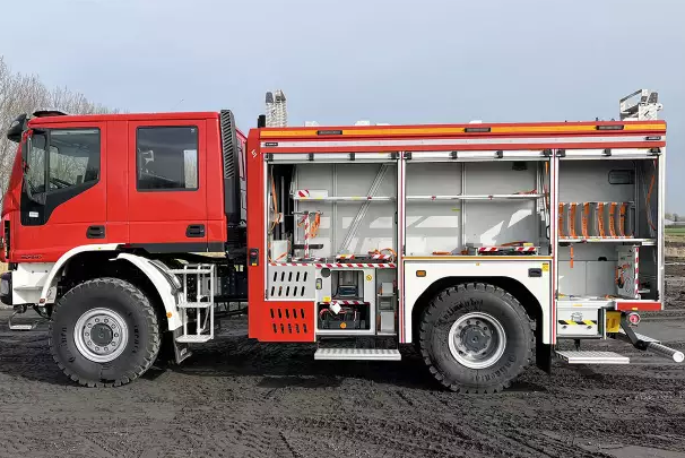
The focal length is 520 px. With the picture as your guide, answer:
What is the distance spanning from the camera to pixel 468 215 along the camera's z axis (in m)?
6.25

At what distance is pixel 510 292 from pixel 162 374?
4379mm

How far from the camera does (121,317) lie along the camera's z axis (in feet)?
19.7

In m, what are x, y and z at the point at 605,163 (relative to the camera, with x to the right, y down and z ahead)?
(3.08, -0.77, 6.14)

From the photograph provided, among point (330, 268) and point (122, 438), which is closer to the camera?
point (122, 438)

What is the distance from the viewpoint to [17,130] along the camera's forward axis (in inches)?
239

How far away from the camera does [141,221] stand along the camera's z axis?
608cm

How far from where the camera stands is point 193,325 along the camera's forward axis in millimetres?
6369

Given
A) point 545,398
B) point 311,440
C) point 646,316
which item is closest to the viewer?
point 311,440

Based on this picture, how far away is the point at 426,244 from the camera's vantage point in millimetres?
6264

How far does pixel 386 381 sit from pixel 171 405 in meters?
2.46

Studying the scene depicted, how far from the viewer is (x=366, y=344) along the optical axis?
24.3ft

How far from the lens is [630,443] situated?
176 inches

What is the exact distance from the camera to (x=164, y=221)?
607 cm

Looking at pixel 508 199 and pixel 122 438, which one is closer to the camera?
pixel 122 438

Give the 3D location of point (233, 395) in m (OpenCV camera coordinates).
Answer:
(-1.20, 1.83, 5.76)

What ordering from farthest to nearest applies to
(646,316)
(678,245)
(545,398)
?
(678,245)
(646,316)
(545,398)

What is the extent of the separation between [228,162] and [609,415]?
4.85m

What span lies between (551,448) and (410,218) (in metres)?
2.86

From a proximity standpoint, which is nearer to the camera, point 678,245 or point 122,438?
point 122,438

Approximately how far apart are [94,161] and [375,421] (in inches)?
171

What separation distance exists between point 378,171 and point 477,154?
1.18 meters

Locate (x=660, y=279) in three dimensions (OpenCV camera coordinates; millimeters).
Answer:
(3455, 552, 5697)
